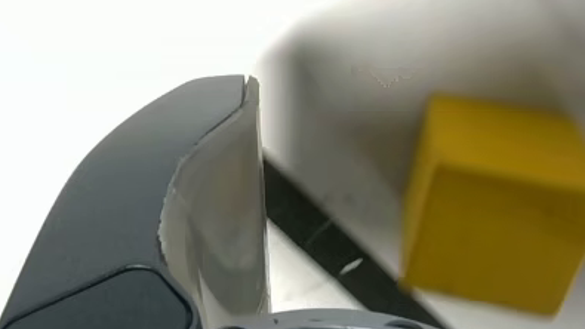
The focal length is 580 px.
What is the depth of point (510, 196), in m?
0.13
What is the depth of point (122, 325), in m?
0.07
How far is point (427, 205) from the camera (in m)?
0.14
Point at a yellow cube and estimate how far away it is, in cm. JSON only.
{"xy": [508, 190], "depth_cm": 13.2}
